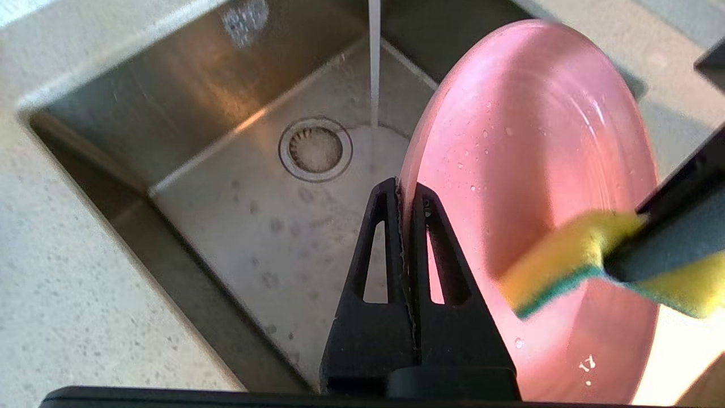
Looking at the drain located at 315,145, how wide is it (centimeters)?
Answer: 11.8
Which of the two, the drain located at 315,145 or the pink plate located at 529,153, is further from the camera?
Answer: drain
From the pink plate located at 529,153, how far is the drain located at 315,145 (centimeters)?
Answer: 45.8
